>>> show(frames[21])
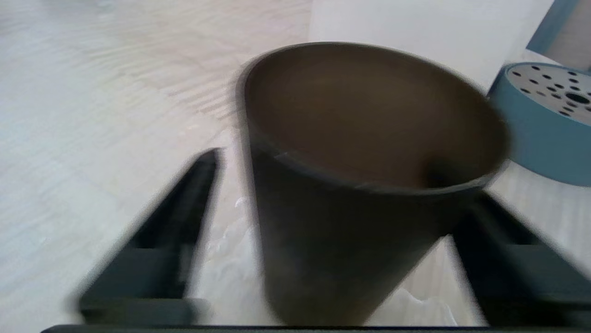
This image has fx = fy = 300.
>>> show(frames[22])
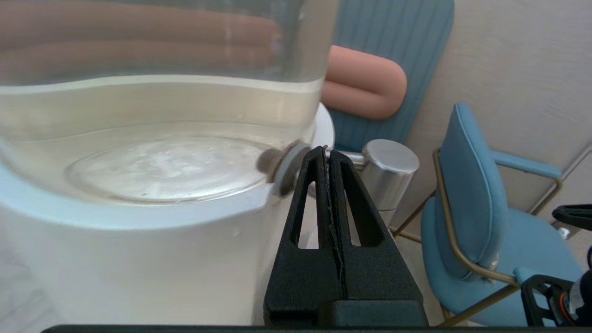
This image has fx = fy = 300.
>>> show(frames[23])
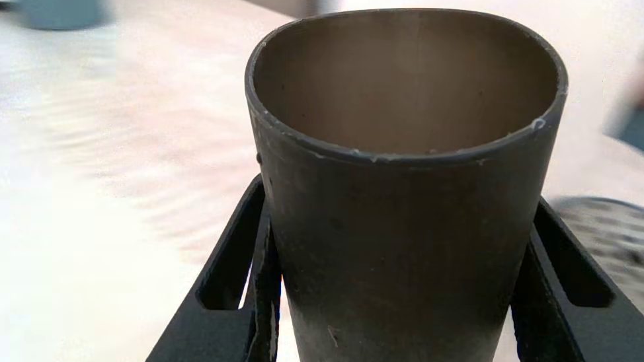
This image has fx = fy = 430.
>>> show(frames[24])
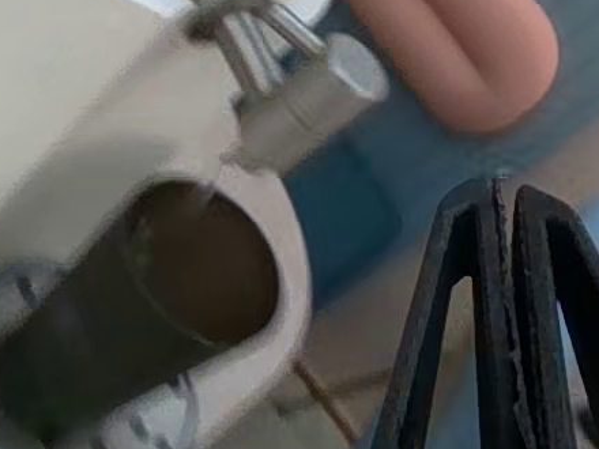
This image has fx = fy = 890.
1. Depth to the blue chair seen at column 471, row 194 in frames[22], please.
Estimated at 681 millimetres.
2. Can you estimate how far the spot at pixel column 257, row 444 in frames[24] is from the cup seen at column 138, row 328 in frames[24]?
It's about 1277 millimetres.
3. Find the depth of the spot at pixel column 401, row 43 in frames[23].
I'd estimate 119 millimetres.
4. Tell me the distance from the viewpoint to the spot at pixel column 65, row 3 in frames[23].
The depth is 686 millimetres.
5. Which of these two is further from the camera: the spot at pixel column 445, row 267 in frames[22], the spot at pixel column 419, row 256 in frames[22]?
The spot at pixel column 419, row 256 in frames[22] is farther.
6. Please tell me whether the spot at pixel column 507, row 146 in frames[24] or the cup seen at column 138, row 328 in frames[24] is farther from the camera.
The spot at pixel column 507, row 146 in frames[24] is further away.
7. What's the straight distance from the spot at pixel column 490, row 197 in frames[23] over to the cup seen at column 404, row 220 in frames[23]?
14 millimetres or so.
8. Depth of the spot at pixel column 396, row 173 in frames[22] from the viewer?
Depth: 142 millimetres.
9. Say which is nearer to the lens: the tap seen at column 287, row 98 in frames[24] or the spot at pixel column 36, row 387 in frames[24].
It looks like the tap seen at column 287, row 98 in frames[24] is nearer.
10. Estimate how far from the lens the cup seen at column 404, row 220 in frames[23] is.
Looks like 69 millimetres.
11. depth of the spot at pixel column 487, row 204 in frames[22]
It's roughly 617 millimetres from the lens.
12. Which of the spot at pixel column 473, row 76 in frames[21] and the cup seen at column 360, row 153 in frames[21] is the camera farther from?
Farther: the spot at pixel column 473, row 76 in frames[21]
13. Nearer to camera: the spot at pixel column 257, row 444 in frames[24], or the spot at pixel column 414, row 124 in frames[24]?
It's the spot at pixel column 414, row 124 in frames[24].
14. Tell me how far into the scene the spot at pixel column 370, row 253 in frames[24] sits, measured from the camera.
Depth: 1386 millimetres.
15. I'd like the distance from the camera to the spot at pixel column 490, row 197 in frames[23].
Roughly 69 millimetres.
